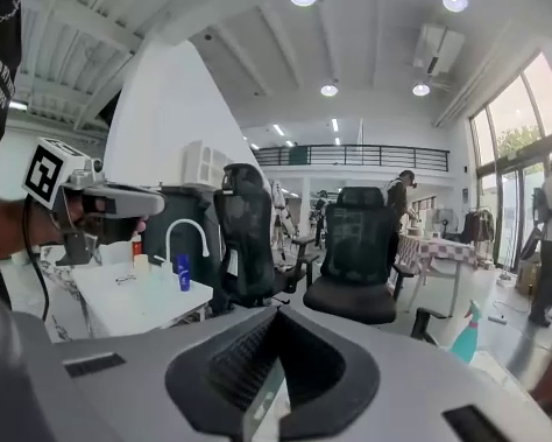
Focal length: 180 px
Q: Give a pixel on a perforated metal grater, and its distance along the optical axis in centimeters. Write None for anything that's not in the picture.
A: None
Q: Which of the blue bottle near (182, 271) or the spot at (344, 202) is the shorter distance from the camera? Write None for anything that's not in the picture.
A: The blue bottle near (182, 271).
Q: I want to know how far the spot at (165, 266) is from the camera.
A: 84cm.
